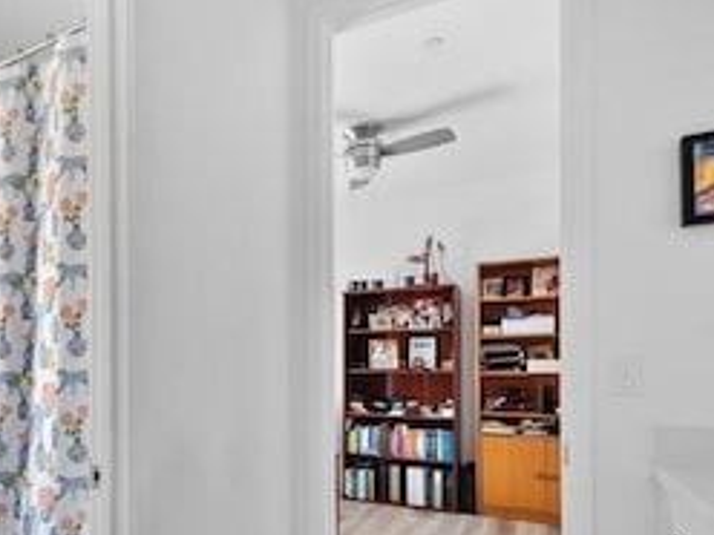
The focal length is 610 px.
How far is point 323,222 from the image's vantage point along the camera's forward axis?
2.25 meters

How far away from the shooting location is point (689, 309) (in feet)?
5.95

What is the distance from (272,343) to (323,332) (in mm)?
265

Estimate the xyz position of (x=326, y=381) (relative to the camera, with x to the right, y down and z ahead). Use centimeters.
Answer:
(-14, 41, 216)

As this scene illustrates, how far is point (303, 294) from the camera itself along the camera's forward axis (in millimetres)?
2176

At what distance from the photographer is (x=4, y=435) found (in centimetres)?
151

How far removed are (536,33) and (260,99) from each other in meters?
1.66

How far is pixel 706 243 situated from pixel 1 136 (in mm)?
1871

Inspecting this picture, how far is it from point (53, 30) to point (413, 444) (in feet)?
12.7

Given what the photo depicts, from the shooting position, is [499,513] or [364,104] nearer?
[364,104]

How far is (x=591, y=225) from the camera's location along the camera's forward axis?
6.21 ft

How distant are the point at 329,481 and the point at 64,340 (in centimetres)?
109

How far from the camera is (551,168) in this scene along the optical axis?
4.94 m

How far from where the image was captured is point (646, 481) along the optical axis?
5.77ft

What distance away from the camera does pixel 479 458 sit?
4.74 metres

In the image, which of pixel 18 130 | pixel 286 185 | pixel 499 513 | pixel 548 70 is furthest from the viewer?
pixel 499 513

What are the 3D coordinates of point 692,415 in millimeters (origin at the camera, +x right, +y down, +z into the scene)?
(773, 395, 1770)

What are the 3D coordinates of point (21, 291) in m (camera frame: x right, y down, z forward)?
(-0.97, 0.06, 1.57)

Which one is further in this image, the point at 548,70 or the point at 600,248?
the point at 548,70

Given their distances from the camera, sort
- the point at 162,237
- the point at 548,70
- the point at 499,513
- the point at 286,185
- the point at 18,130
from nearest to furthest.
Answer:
the point at 162,237 < the point at 18,130 < the point at 286,185 < the point at 548,70 < the point at 499,513

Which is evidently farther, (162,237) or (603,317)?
(603,317)

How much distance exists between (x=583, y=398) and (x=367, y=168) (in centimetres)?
247

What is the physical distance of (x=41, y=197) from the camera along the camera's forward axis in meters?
1.56
